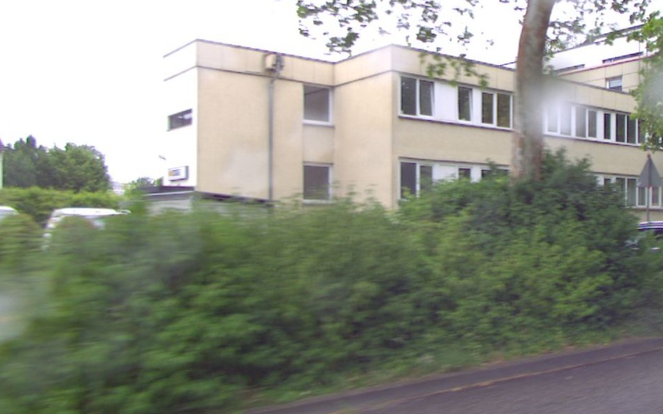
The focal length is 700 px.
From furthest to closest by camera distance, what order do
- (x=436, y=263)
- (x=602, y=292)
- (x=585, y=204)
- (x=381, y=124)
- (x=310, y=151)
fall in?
(x=310, y=151) > (x=381, y=124) > (x=585, y=204) > (x=602, y=292) > (x=436, y=263)

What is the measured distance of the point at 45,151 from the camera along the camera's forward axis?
259 ft

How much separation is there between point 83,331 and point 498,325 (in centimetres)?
417

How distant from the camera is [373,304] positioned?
24.3 ft

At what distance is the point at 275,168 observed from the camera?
2495 cm

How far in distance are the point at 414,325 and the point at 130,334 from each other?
8.38 ft

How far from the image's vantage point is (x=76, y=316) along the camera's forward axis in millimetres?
5192

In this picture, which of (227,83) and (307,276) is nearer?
(307,276)

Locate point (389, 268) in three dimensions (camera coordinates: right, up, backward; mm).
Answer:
(576, -585, -6860)

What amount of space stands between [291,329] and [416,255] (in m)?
1.63

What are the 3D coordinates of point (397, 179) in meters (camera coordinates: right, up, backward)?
(2.25, 0.89, -23.20)

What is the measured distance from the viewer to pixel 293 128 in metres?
25.3

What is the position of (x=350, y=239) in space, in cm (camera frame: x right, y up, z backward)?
(18, -29, -653)

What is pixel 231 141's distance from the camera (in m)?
24.1

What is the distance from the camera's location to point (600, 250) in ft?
26.7

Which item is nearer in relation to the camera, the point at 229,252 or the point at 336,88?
the point at 229,252

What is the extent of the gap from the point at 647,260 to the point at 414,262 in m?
4.62

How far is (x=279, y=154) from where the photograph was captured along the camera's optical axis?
82.2 feet

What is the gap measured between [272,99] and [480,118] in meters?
7.47

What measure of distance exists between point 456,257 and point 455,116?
17958 mm

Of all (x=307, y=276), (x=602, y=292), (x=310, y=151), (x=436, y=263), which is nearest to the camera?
(x=307, y=276)

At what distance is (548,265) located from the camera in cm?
801

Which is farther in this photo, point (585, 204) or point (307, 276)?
point (585, 204)
